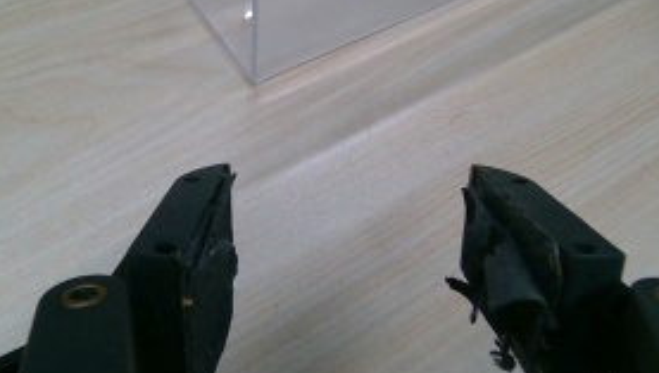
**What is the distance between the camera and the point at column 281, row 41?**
Estimated at 16.3 centimetres.

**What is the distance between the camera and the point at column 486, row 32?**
Estimated at 20.7 centimetres.

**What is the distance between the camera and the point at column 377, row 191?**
Estimated at 16.5 centimetres.

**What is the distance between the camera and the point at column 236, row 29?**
Estimated at 19.1 centimetres.

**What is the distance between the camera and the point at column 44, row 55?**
Estimated at 17.4 centimetres.

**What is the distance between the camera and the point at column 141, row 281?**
Estimated at 7.1 centimetres.

